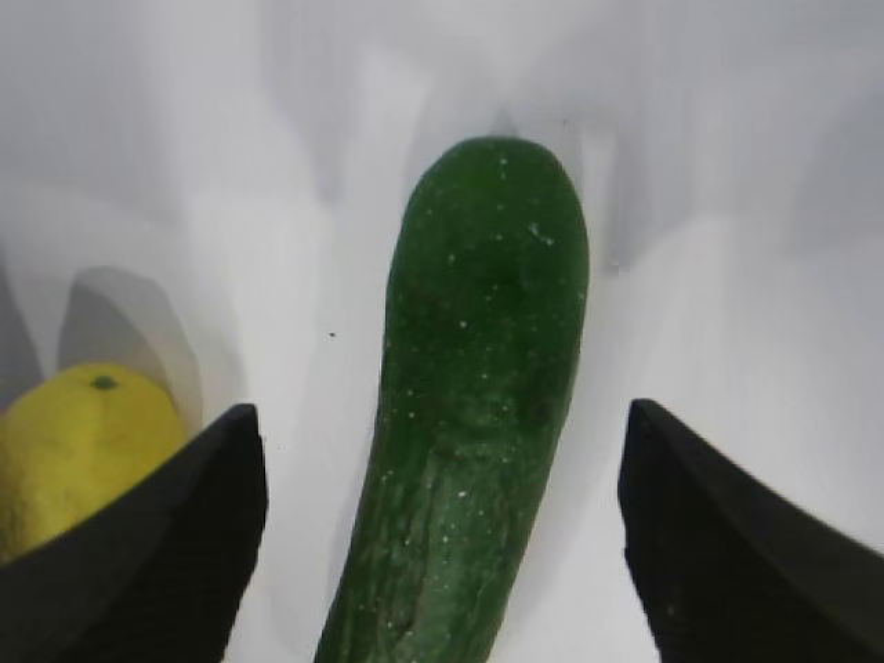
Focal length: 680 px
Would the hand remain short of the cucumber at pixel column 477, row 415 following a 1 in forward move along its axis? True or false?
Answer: False
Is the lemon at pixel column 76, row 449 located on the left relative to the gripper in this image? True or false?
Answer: True
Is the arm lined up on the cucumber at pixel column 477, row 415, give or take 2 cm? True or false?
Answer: True
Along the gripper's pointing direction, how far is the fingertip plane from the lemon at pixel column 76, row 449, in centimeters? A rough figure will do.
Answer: Approx. 4 cm.
